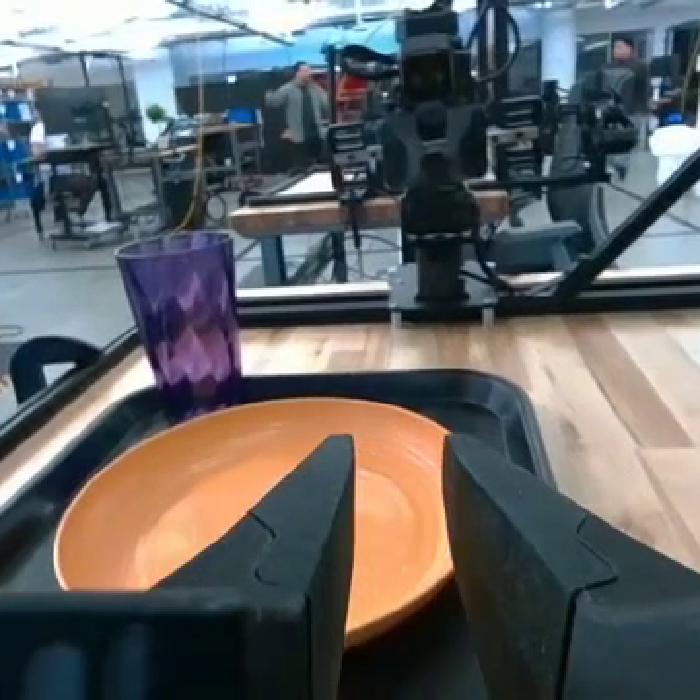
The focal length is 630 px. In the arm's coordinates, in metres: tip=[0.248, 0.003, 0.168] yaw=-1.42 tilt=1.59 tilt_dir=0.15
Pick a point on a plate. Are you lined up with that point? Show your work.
Plate: at (189, 490)
Going straight down, the gripper lands: below the image
Error right in the image: about -0.138 m
Error up in the image: about 0.287 m
Image right, in the arm's axes = (cos(yaw), sin(yaw)) = (cos(-1.42), sin(-1.42)) = (0.150, -0.989)
Image up, in the arm's axes = (-sin(yaw), cos(yaw)) = (0.989, 0.150)
Move = error right * image right + error up * image up = -0.138 * (0.150, -0.989) + 0.287 * (0.989, 0.150) = (0.263, 0.180) m
Target = tip + move = (0.248, 0.003) + (0.263, 0.180) = (0.511, 0.183) m
Distance to move = sqrt(0.263^2 + 0.180^2) = 0.319 m
Lined up (within 0.02 m)? 0.319 >= 0.02, so no
